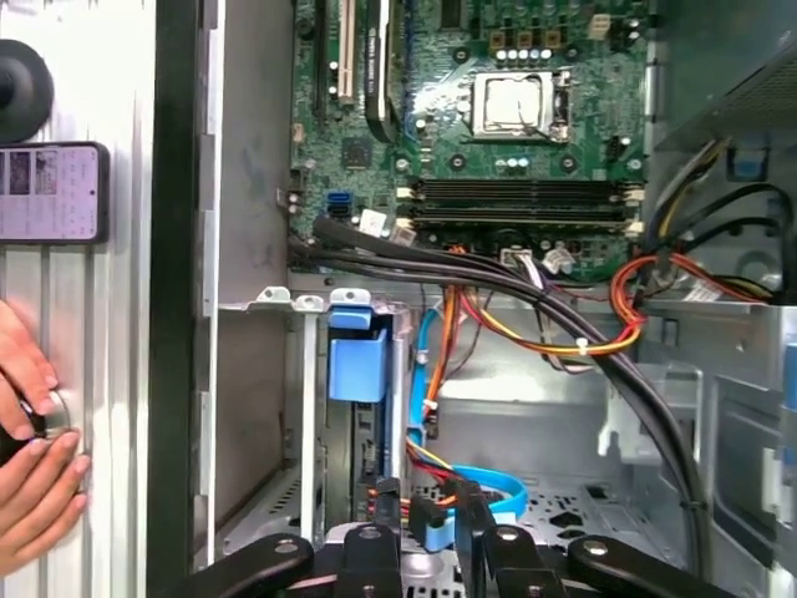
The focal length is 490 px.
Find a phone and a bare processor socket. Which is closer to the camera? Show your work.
Phone: at (50, 192), depth ≈ 39.0 cm
Bare processor socket: at (517, 102), depth ≈ 33.7 cm
Compare the depths: 33.7 < 39.0
Closer: bare processor socket
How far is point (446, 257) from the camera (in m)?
0.284
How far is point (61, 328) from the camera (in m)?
0.405
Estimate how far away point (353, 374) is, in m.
0.213
